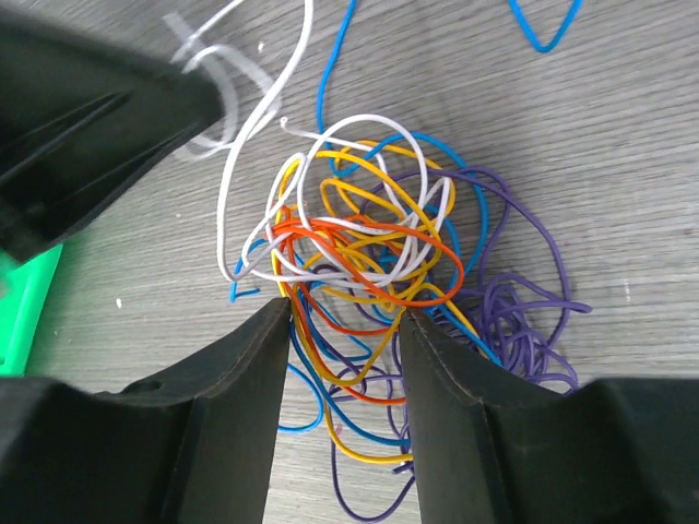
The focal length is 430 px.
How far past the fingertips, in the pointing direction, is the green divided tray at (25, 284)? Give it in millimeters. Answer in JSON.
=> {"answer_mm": 52}
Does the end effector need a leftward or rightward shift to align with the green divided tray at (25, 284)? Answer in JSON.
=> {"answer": "left"}
